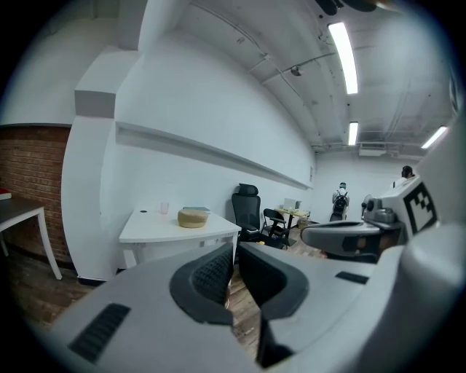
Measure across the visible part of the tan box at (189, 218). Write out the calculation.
Actual size ≈ 20.0 cm
Opposite edges: (178, 218), (207, 218)
Apparent size = 207 - 178 = 29 px
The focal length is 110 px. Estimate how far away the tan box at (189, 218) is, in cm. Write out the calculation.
Distance from the camera = focal length * actual size / apparent size = 110 * 20.0 / 29 = 75.9 cm
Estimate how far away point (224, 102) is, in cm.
117.9
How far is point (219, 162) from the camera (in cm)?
138.4
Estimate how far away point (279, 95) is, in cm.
188.8
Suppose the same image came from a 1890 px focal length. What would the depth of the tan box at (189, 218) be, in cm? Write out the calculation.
Distance from the camera = focal length * actual size / apparent size = 1890 * 20.0 / 29 = 1303.4 cm
